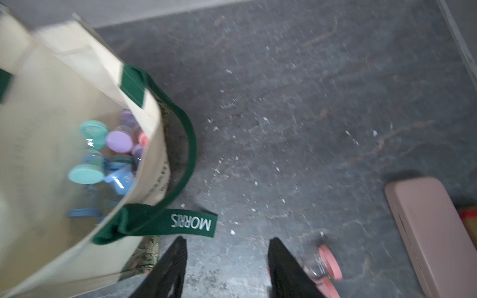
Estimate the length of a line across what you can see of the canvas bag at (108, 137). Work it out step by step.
Actual size: about 28.3 cm
Endpoints: (108, 48), (108, 284)
Apparent size = 284 - 48 = 236 px
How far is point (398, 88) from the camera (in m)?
0.340
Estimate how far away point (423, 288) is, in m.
0.251
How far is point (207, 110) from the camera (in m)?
0.395
